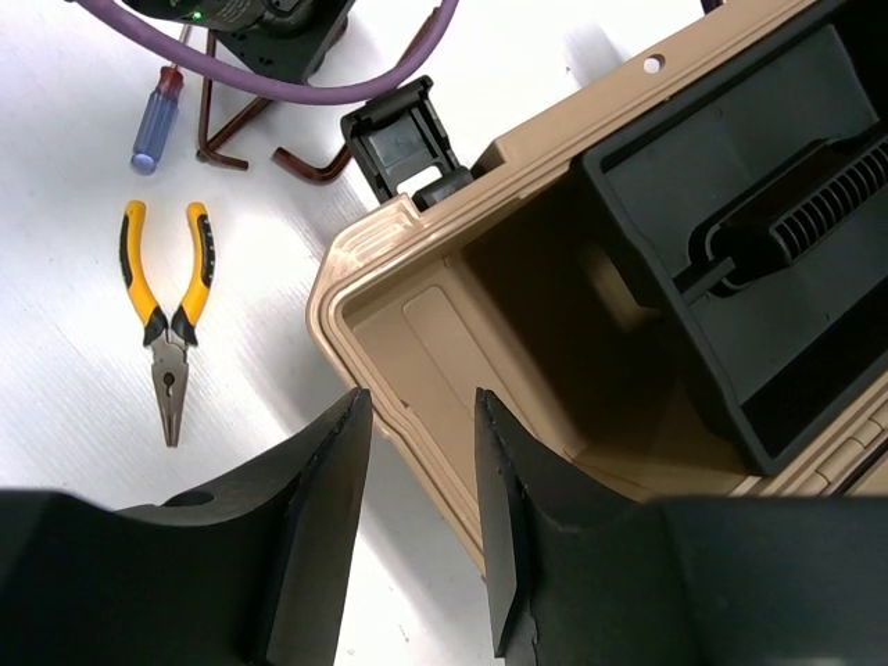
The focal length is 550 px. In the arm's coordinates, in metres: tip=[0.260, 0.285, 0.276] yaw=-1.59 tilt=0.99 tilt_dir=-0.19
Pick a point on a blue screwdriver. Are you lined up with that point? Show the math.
Blue screwdriver: pixel (161, 110)
Spot straight below the gripper: (375, 393)
Offset right in the picture ≈ -0.131 m
Offset up in the picture ≈ 0.188 m
Picture right, in the arm's axes = (cos(yaw), sin(yaw)) = (cos(-1.59), sin(-1.59)) = (-0.019, -1.000)
Picture up, in the arm's axes = (-sin(yaw), cos(yaw)) = (1.000, -0.019)
Move = offset right × picture right + offset up × picture up = -0.131 × (-0.019, -1.000) + 0.188 × (1.000, -0.019) = (0.190, 0.127) m
Goal = tip + move = (0.260, 0.285) + (0.190, 0.127) = (0.450, 0.412) m
Distance to move = √(0.190² + 0.127²) = 0.229 m
Lined up (within 0.02 m)? 0.229 ≥ 0.02, so no
